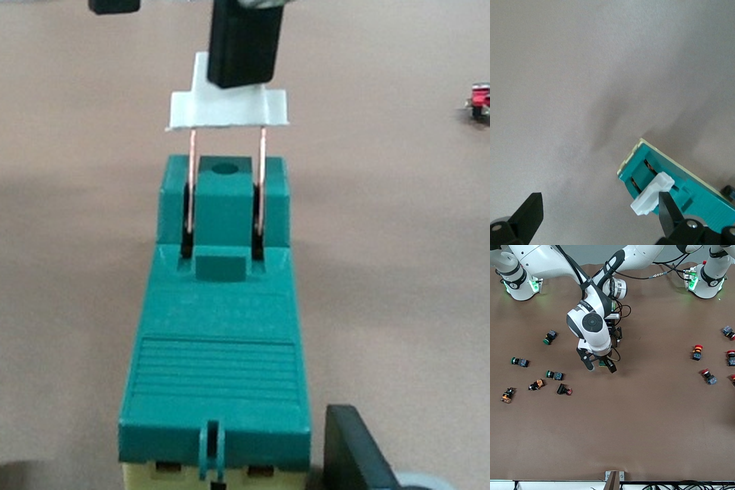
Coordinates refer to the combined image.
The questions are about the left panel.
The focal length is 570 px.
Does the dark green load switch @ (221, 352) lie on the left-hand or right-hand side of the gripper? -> right
